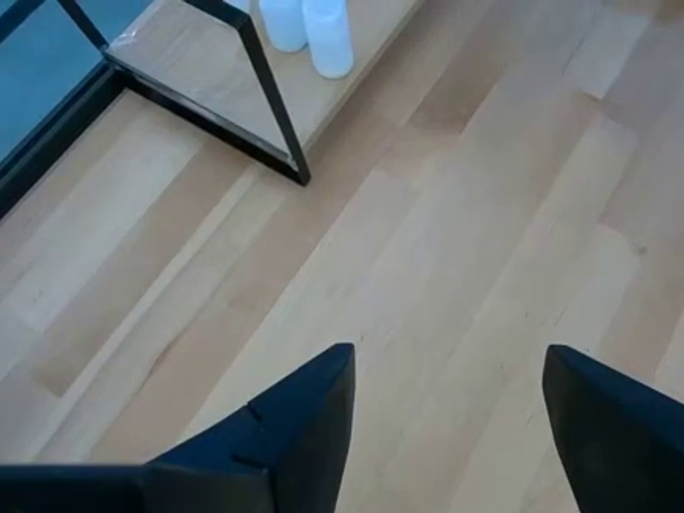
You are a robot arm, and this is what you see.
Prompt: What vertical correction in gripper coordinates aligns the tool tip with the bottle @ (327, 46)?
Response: 9.7 centimeters up

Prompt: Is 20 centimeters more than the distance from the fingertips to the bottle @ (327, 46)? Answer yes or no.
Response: no

